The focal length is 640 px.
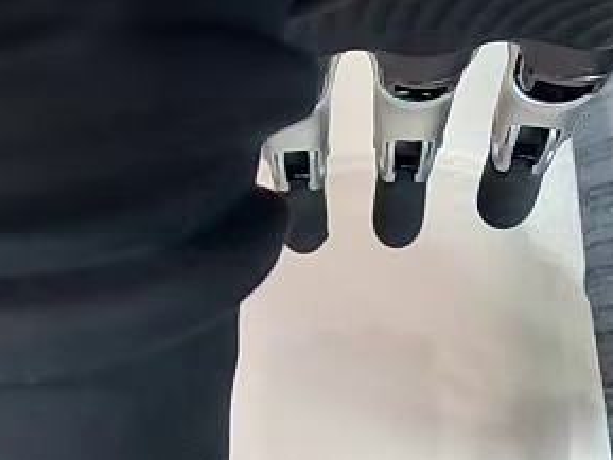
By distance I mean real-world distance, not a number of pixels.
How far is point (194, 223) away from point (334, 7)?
0.092ft

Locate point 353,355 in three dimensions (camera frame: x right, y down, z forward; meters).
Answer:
(0.024, 0.064, 0.327)

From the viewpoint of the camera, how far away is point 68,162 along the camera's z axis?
5.6 centimetres

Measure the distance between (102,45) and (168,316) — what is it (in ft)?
0.080

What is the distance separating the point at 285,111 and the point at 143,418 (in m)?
0.035

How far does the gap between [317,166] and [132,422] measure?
0.310ft

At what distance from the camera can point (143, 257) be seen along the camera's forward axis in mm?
61

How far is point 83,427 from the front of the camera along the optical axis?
63 mm

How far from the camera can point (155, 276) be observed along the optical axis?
0.202ft

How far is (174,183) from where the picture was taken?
61 mm

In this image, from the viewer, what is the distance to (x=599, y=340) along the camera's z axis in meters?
0.586

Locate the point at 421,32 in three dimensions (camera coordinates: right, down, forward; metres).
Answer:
(0.015, -0.024, 0.088)

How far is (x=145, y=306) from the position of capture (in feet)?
0.200

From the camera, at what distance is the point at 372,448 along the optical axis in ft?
1.021

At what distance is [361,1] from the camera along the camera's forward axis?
8.1cm

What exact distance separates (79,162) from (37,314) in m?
0.014

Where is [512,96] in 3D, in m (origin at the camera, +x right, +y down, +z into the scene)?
(0.045, -0.028, 0.148)
